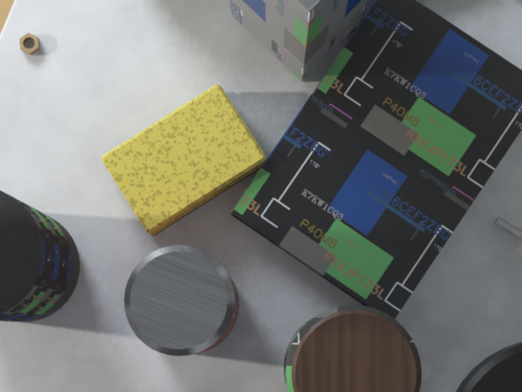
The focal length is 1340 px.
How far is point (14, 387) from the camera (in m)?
0.911
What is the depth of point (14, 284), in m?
0.727
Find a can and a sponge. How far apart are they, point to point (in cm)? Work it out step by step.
Can: pixel (181, 300), depth ≈ 79.4 cm
Sponge: pixel (184, 160), depth ≈ 89.5 cm
Offset in the image plane ≈ 8.6 cm
Depth offset = 89.5 - 79.4 = 10.1 cm
Straight-line distance = √(offset in the image plane² + depth offset²) = √(8.6² + 10.1²) = 13.3 cm
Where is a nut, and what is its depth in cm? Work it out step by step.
Position in the image: (26, 38)
Opposite edges: (21, 49), (38, 38)
Span in the image = √((38 - 21)² + (49 - 38)²) = 20 px
Real span ≈ 1.4 cm
Depth = focal length × real span / span in the image = 1340 × 1.4 / 20 = 93.8 cm
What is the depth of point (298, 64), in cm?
88.7
